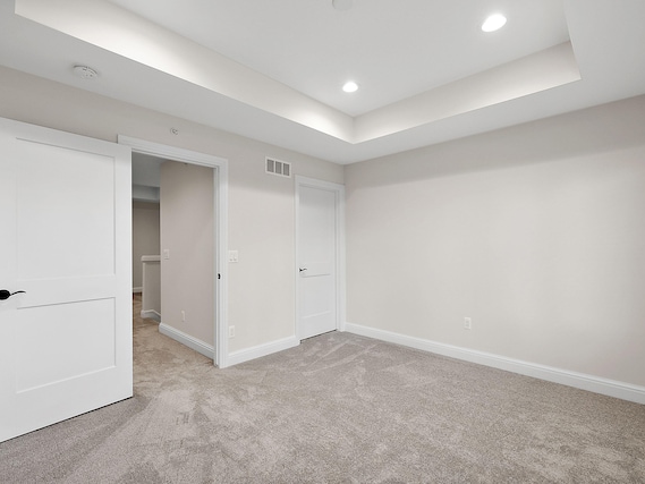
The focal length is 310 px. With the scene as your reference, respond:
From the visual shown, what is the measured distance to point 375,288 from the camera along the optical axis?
4.39 metres

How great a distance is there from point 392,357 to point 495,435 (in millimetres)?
1505

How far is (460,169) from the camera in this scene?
143 inches

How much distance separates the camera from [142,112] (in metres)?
2.66

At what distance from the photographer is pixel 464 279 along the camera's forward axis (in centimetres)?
362

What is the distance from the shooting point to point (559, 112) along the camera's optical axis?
3.00m

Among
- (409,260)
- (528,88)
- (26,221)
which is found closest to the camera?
(26,221)

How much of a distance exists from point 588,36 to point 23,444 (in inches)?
168

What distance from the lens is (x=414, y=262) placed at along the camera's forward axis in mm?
4005

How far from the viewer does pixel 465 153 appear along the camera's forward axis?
3.60 m

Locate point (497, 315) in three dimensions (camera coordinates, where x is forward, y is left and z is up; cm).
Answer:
(340, -183, -78)

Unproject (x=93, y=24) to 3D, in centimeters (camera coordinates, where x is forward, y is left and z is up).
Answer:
(183, 139, 132)

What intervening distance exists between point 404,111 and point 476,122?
715 millimetres

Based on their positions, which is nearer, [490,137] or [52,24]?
[52,24]

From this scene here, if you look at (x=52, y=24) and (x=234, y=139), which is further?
(x=234, y=139)

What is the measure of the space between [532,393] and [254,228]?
3.08 metres

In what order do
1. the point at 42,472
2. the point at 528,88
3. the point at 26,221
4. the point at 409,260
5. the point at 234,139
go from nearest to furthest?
the point at 42,472, the point at 26,221, the point at 528,88, the point at 234,139, the point at 409,260

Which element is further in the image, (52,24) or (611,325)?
(611,325)

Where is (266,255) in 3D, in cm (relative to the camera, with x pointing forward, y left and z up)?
(369, 67, -16)

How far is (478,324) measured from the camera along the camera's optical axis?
3515 mm

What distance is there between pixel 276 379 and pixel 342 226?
2.47 m

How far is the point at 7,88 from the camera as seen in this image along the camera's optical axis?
203cm

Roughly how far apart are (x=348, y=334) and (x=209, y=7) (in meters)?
3.98
